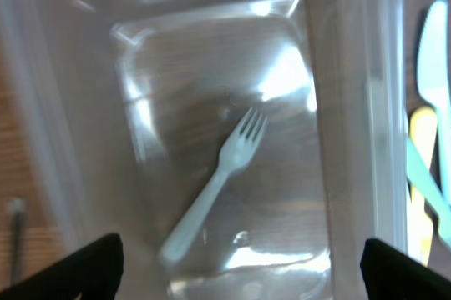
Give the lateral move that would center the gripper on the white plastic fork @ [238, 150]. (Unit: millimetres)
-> left: 4 millimetres
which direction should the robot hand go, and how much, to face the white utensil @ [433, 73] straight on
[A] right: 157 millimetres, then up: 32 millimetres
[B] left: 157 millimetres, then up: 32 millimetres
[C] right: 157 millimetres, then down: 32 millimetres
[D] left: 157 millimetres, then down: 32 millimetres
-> A
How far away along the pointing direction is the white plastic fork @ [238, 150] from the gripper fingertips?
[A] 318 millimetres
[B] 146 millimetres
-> B
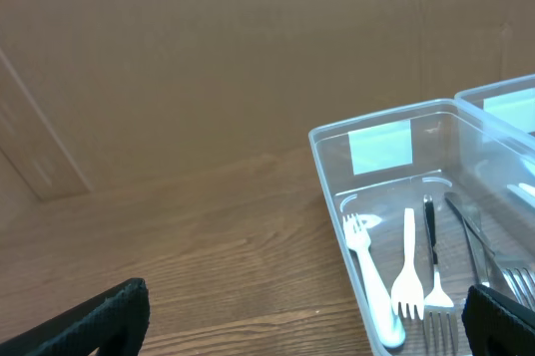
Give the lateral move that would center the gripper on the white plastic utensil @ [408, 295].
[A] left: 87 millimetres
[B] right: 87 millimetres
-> B
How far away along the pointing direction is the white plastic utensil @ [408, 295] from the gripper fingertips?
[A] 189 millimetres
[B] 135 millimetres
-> B
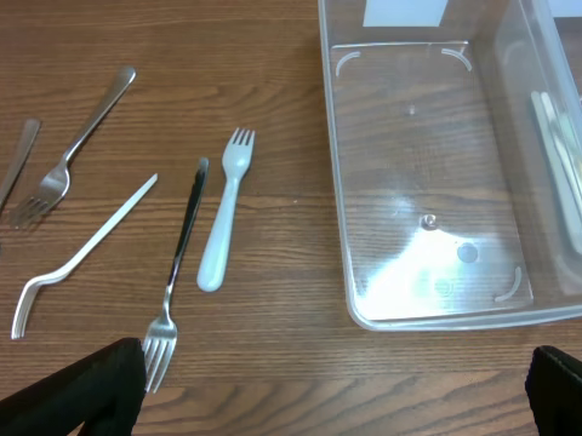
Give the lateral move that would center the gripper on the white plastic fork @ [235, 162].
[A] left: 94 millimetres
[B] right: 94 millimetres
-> A
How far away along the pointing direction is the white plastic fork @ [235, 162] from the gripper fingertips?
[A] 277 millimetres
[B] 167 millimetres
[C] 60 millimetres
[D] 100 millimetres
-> A
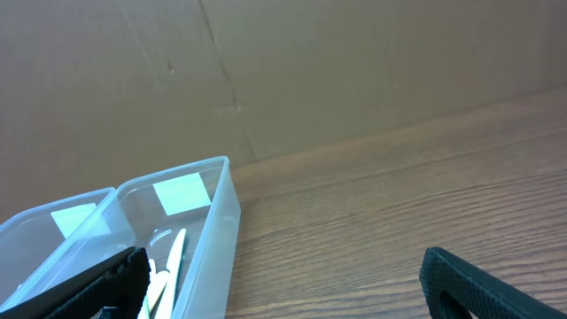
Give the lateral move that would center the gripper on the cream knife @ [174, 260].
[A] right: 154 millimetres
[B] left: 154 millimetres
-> B
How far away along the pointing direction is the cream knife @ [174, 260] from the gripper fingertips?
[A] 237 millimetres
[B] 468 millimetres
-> A
